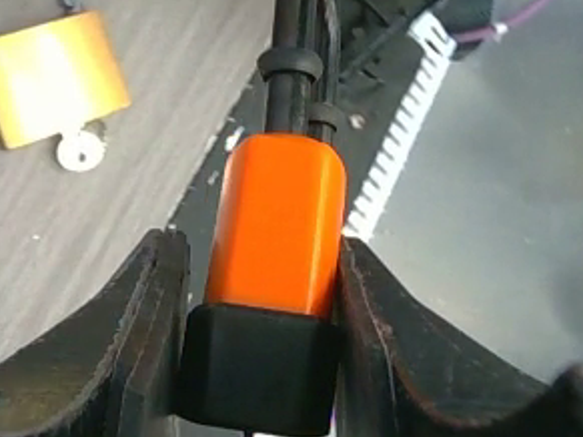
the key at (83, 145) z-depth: 0.382 metres
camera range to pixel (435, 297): 0.549 metres
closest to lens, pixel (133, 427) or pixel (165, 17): Pixel (133, 427)
